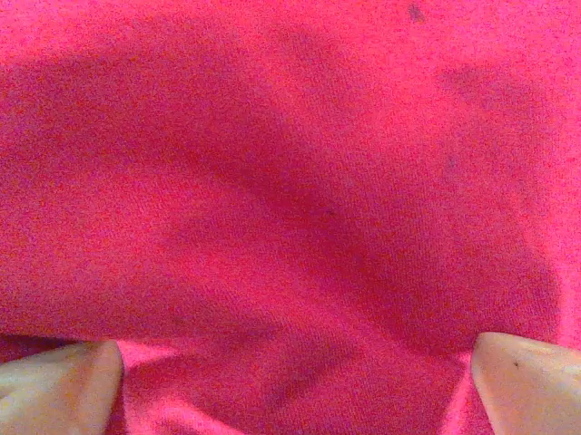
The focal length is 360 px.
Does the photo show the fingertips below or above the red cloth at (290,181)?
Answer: below
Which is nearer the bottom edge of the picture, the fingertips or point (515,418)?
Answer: point (515,418)
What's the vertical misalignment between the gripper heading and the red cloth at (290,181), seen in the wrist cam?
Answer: up 0.041m
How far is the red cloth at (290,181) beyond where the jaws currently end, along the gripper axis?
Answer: about 0.017m
